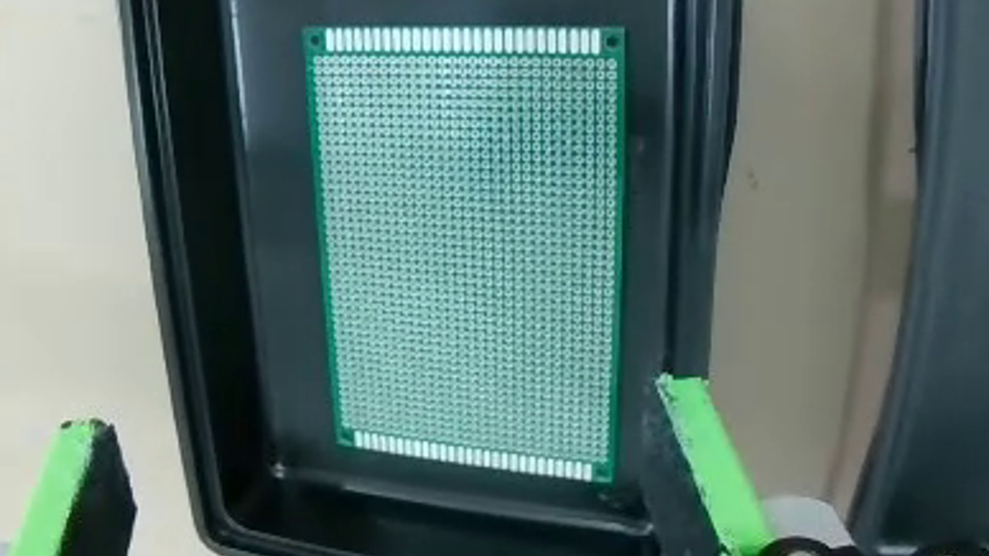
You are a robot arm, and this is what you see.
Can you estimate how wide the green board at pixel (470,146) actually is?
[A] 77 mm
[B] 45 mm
A
